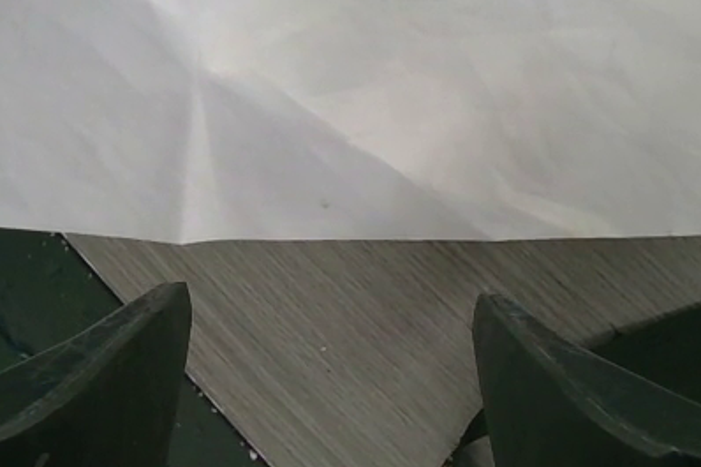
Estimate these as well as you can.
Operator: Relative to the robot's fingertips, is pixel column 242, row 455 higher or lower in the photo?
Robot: In the photo, pixel column 242, row 455 appears lower than the robot's fingertips.
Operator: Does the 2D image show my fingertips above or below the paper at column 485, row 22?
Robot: The fingertips appear below the paper at column 485, row 22 in the 2D image.
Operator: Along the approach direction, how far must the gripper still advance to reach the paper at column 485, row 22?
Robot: Close to 0.151 m.
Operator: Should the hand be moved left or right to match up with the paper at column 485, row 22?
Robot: Right, that's it.
